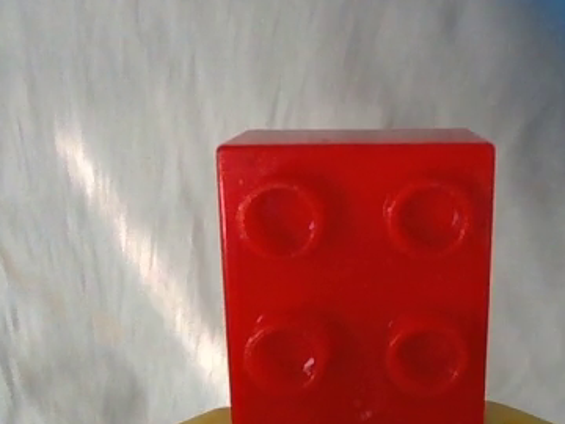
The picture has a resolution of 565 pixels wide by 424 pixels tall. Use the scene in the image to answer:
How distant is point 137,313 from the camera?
18.8cm

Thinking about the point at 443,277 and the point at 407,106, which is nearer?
the point at 443,277

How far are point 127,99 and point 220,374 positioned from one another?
0.085 meters

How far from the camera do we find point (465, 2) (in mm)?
165

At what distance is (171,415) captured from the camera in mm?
189

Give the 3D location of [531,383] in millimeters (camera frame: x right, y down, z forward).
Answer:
(71, 49, 169)

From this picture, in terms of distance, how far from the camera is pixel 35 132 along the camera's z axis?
190 millimetres

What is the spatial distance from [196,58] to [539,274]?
0.115 meters

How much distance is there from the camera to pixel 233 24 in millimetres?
177

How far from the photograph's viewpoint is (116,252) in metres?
0.188

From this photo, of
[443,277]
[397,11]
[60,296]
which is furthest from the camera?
[60,296]

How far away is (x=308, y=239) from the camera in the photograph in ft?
0.216

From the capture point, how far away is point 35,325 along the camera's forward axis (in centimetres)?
19.4

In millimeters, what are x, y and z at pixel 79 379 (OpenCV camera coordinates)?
(-61, 51, 193)

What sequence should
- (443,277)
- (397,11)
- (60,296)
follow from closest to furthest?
(443,277), (397,11), (60,296)

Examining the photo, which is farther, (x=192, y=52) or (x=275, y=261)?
(x=192, y=52)

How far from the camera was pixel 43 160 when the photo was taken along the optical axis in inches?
7.48

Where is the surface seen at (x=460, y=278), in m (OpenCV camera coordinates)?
(0.020, 0.007, 0.066)

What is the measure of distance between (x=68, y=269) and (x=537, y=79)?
0.147 m

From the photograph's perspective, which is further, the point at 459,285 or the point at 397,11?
the point at 397,11

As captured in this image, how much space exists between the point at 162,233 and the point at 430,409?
129 mm

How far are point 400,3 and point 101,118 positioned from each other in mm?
93

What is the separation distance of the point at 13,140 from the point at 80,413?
8.5 cm
